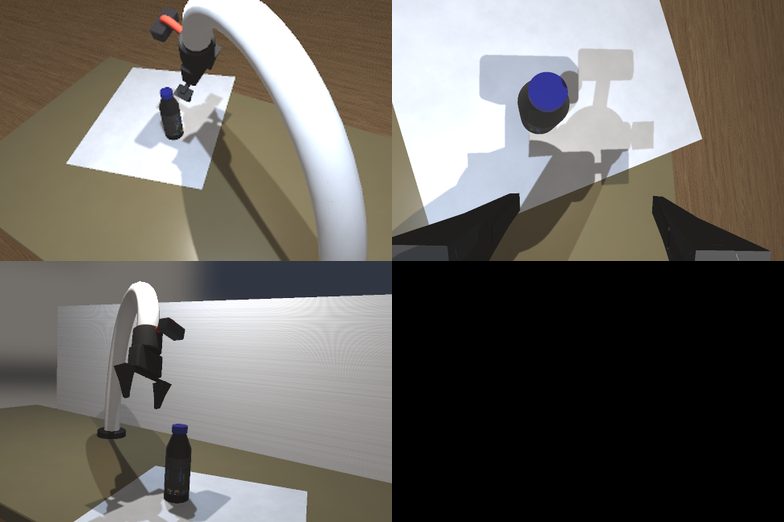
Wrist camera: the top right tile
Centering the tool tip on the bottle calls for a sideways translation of 3.5 centimetres to the left.
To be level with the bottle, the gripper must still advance 4.2 centimetres.
